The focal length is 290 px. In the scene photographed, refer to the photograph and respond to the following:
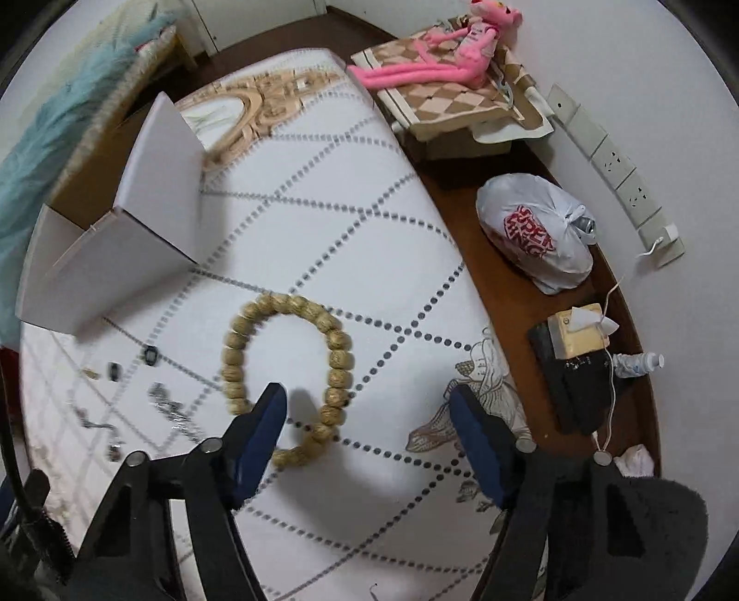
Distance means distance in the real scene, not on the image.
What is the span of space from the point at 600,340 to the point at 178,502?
676mm

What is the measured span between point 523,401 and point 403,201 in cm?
54.2

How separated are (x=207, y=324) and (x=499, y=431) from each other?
149 mm

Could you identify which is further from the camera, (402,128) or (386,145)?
(402,128)

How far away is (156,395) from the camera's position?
0.134 meters

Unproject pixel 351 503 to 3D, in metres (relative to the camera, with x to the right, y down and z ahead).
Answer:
(-0.007, 0.089, 0.112)

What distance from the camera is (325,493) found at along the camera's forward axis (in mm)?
115

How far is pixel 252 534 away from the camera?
0.110 metres

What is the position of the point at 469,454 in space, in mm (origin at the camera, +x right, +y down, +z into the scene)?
(35, 48, 85)

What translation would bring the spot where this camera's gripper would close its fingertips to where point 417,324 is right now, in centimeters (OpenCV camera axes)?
(2.2, -3.2, 0.1)

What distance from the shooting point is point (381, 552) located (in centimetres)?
10.4

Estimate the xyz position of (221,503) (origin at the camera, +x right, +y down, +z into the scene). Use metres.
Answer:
(-0.035, 0.045, 0.051)

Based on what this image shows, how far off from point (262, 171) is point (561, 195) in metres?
0.555

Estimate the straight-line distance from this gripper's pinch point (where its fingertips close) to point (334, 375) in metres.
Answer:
0.019

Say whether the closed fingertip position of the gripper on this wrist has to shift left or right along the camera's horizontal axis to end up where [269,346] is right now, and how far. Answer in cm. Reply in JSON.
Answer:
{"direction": "left", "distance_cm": 5.0}

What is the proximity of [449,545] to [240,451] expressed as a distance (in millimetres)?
111

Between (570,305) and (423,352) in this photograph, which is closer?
(423,352)

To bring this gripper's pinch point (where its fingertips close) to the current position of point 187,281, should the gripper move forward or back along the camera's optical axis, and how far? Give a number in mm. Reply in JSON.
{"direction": "forward", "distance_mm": 21}

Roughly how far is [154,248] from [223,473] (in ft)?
0.402

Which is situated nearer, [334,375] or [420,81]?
[334,375]

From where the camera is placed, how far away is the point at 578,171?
0.451 metres

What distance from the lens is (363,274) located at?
0.139 metres

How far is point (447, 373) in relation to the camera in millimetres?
124

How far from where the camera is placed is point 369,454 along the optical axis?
0.118 metres

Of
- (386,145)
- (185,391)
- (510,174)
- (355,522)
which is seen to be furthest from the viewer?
(510,174)

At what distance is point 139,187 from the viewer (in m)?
0.097

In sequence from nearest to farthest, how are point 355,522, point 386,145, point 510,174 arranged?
1. point 355,522
2. point 386,145
3. point 510,174
